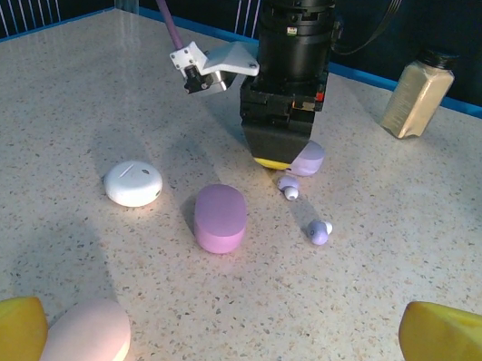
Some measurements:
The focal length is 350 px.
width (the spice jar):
5.4 centimetres.
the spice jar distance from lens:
40.6 centimetres.
